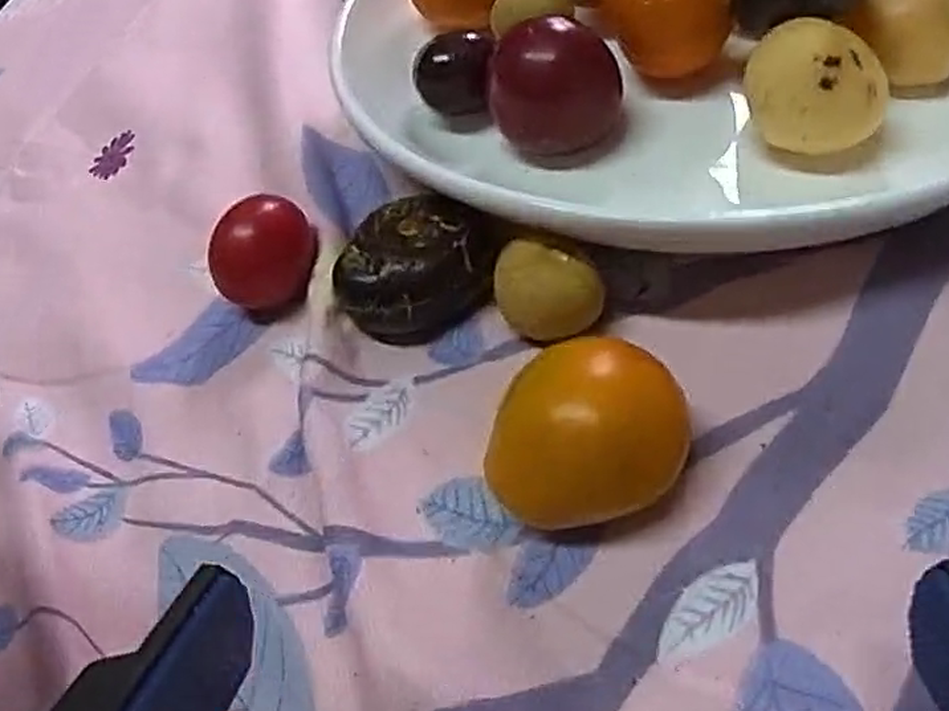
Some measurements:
Operator: If a scanner moves across this frame right to left, which of the orange-yellow tomato at x=593, y=430 or the red tomato at x=261, y=252 gets scanned earlier?
Robot: the orange-yellow tomato
Operator: To move the red tomato at x=261, y=252 closer to the middle of the picture, which way would it have to go, left or right?
Robot: right
